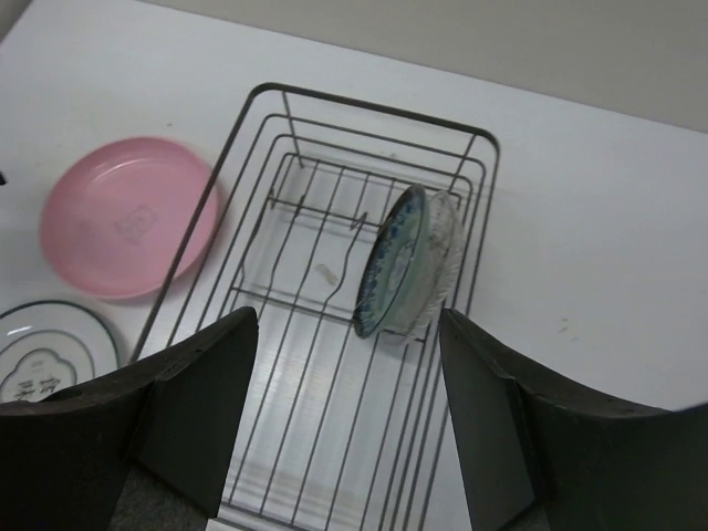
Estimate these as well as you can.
> For this image, determine the depth of point (316, 178). Measure in inches. Reply in plain English.
The depth of point (316, 178) is 20.4 inches.
> How far away from the viewer does point (488, 278) sit, in inches? Reply in plain English.
Seen from the camera, point (488, 278) lies at a depth of 18.7 inches.
> Do you think point (50, 273) or point (483, 340) is closer to the camera? Reply in plain English.
Depth-wise, of point (50, 273) and point (483, 340), the nearer is point (483, 340).
> What is the distance between the camera and point (200, 324), in inches? Reply in plain English.
By my estimate, point (200, 324) is 17.1 inches from the camera.
> Along the viewing direction, how far away is point (300, 227), in inches? Reply in plain English.
Point (300, 227) is at a depth of 19.6 inches.
> Let me know the depth of point (306, 173). Measure in inches. Reply in plain English.
The camera is separated from point (306, 173) by 20.5 inches.
> So how far is point (306, 173) from point (200, 324), in inches? Reply in plain English.
Between point (306, 173) and point (200, 324), the distance is 8.4 inches.
